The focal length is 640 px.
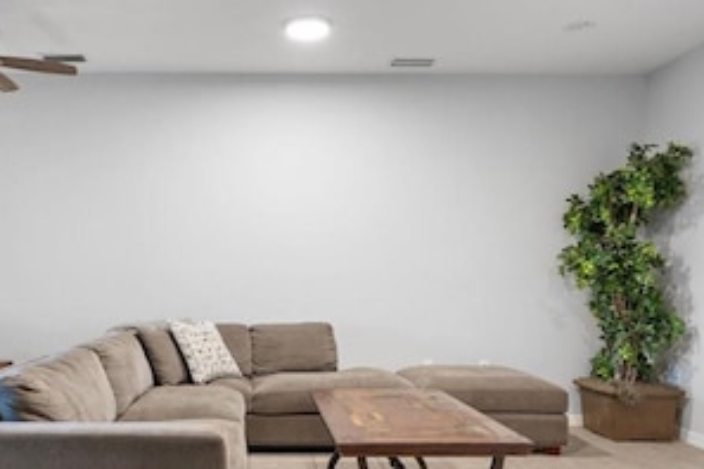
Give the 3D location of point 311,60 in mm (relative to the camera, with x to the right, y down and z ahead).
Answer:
(-341, -1261, 4852)

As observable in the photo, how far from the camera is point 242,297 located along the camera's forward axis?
5.04 meters

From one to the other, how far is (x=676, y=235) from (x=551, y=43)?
1.72 m

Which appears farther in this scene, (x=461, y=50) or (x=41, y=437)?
(x=461, y=50)

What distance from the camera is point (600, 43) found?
192 inches

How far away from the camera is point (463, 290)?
5.32m

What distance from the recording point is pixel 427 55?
4.89m

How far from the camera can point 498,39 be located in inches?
183

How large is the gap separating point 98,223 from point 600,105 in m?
4.11

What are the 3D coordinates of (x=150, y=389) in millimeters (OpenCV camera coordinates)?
(-1261, 969, 3744)

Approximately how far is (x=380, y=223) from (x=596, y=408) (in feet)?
6.87

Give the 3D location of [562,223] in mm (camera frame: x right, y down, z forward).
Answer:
(1581, -50, 5396)

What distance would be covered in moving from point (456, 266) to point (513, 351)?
0.82 meters

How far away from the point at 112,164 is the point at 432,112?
102 inches

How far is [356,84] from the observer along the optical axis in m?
5.32

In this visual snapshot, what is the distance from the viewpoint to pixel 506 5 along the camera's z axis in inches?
162

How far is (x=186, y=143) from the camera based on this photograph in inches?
198

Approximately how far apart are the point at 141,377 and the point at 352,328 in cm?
199

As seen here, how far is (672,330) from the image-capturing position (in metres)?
4.86

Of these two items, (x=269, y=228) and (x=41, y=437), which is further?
(x=269, y=228)

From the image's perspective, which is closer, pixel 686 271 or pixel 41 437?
pixel 41 437
